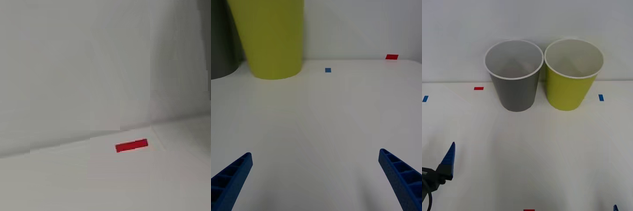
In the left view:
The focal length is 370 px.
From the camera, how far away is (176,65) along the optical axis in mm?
515

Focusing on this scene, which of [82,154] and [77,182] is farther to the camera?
[82,154]

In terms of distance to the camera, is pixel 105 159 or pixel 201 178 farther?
pixel 105 159

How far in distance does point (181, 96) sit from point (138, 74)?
7.4 centimetres

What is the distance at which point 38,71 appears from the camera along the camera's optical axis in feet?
1.65

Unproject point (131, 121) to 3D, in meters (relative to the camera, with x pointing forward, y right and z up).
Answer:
(0.549, 0.039, -0.024)

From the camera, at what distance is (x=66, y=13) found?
472 mm

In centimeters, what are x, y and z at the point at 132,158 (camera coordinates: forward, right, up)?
(48.8, 3.6, -7.0)

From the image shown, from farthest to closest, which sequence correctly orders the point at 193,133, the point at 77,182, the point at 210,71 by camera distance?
the point at 193,133, the point at 77,182, the point at 210,71

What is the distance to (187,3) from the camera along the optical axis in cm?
47.9

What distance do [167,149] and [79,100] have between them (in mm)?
141

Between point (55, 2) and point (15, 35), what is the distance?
0.06m

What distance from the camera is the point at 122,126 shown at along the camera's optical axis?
0.55 metres

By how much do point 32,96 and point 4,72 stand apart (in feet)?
0.15

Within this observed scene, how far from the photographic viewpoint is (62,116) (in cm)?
53.6

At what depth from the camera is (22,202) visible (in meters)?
0.45

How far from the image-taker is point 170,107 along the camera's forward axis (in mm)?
543

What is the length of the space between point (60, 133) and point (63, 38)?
0.459 ft

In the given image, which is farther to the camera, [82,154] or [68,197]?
[82,154]

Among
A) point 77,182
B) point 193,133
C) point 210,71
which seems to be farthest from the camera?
point 193,133

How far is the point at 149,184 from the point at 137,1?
22.4 centimetres

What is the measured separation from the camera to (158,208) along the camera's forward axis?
0.40 meters

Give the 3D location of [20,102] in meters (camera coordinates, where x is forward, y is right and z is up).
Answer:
(0.520, -0.116, 0.002)
